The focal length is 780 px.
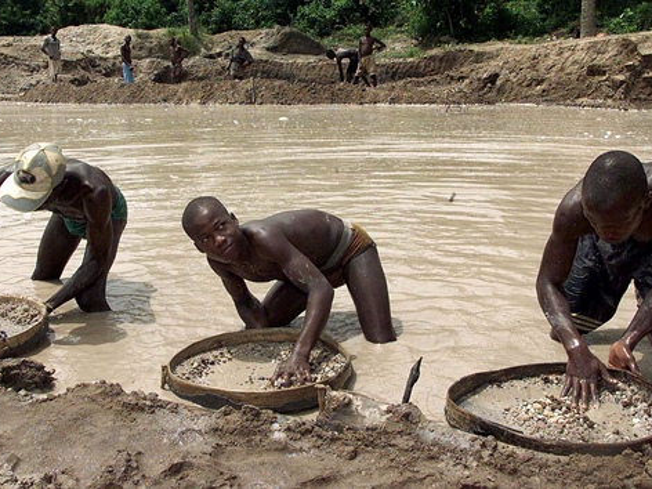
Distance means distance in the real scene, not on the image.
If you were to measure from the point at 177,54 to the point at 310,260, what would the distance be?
21.0 m

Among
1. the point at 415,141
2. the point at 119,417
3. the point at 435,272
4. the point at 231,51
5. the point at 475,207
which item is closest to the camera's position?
the point at 119,417

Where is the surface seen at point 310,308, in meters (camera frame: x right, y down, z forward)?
(-0.07, 0.27, 3.35)

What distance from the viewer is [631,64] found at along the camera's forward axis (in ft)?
53.5

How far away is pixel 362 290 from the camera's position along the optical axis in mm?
3888

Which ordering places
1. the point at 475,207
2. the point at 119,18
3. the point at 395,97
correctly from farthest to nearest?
the point at 119,18 → the point at 395,97 → the point at 475,207

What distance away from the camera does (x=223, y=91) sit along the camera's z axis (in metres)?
20.5

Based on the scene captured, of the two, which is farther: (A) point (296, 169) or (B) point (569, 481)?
(A) point (296, 169)

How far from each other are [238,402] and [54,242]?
246 centimetres

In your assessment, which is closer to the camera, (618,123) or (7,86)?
(618,123)

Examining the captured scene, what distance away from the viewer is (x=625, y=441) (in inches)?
98.5

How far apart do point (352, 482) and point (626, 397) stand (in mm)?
1162

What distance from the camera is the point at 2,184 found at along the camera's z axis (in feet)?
13.3

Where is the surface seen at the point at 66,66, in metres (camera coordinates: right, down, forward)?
(-8.81, -6.04, 26.27)

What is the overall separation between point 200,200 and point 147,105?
18.5 meters

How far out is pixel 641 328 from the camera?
121 inches

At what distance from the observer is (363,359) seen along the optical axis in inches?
143

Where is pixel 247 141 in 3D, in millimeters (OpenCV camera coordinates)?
(-1162, -1531, 11602)

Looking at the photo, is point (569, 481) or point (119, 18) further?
point (119, 18)

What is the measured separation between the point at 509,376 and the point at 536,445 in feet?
2.01

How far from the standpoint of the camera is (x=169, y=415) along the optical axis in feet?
9.27

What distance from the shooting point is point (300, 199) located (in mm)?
7075

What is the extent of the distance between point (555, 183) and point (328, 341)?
4.70 metres
